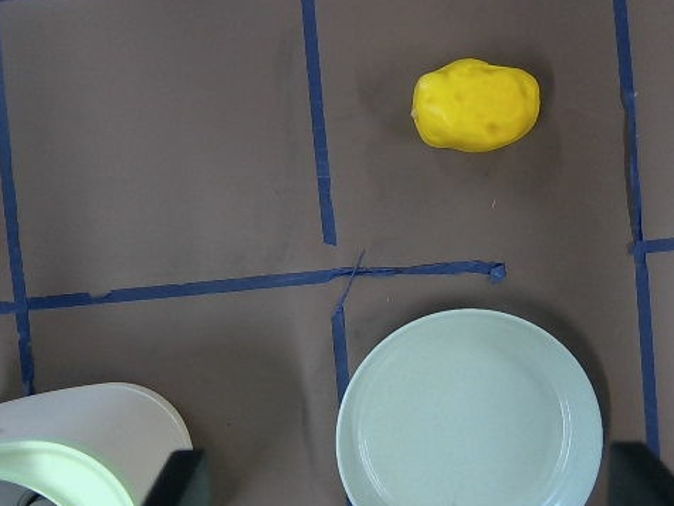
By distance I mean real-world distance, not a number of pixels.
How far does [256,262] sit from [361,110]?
0.143m

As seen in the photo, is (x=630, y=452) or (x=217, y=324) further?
(x=217, y=324)

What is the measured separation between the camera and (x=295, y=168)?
507 mm

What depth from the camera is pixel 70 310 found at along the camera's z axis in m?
0.525

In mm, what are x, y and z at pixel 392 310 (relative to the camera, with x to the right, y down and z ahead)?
(43, 45, 515)

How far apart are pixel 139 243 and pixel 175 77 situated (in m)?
0.132

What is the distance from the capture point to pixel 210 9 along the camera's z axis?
0.497 m

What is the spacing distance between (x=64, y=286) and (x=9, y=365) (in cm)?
7.8

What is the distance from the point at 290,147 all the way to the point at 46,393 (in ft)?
0.840

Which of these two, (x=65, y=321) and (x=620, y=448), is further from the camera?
(x=65, y=321)

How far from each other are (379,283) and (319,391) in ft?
0.319

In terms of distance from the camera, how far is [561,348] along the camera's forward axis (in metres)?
0.491

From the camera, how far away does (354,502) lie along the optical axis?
1.650ft

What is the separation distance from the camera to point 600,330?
0.510 metres

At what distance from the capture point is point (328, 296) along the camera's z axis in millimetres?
516

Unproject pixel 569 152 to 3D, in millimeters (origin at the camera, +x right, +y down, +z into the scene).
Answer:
(180, -77, 497)

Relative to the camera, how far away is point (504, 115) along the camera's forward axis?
1.470 feet

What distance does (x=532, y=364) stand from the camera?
1.647 ft

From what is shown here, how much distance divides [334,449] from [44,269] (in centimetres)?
26.7

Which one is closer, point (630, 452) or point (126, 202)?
point (630, 452)

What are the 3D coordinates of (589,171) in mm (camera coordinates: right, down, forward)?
(195, -63, 498)
